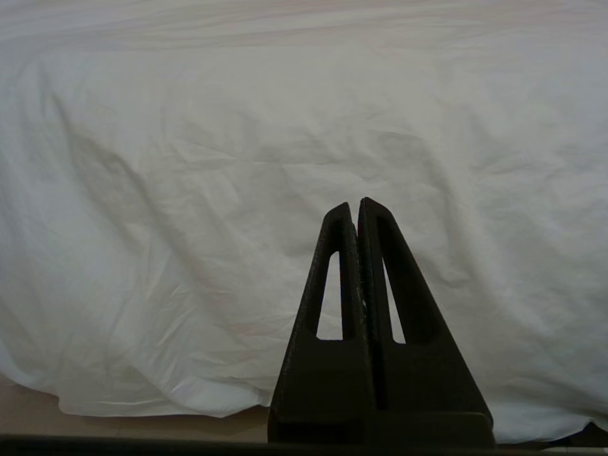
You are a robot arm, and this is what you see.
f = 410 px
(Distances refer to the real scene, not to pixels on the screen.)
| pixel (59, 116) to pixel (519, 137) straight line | 49.1 centimeters |
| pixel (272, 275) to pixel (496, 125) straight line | 27.2 centimeters |
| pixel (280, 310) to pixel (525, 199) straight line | 26.9 centimeters |
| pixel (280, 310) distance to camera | 43.6 centimeters |
